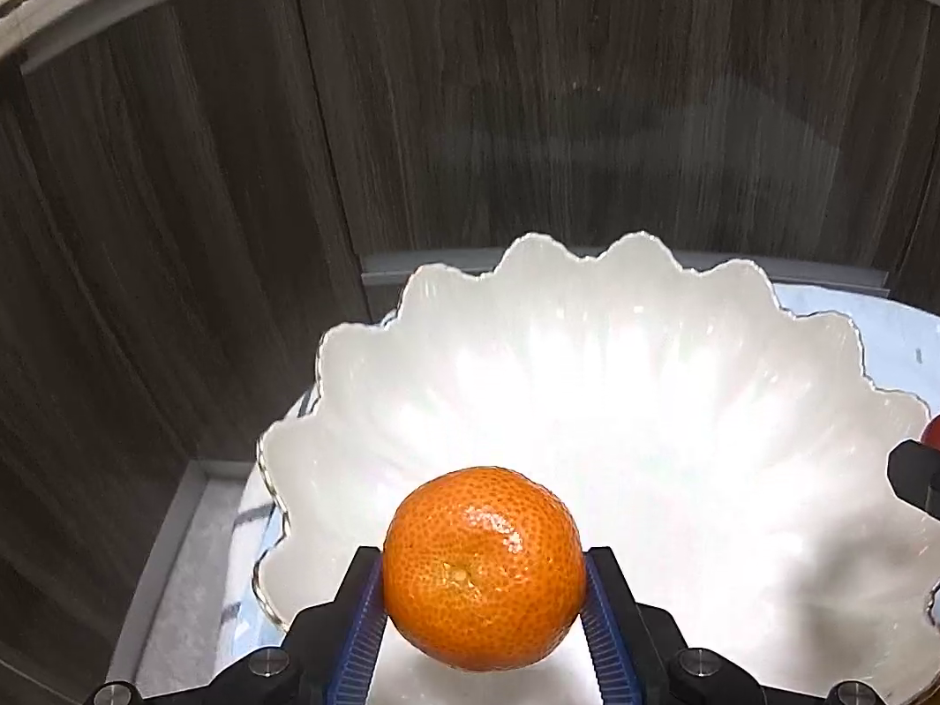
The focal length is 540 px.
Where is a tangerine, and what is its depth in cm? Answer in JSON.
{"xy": [481, 557], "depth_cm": 10.0}
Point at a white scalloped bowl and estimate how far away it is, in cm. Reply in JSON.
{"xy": [711, 433], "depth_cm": 26.6}
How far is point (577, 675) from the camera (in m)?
0.190
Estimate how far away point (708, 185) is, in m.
0.427
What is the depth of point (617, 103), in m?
0.382
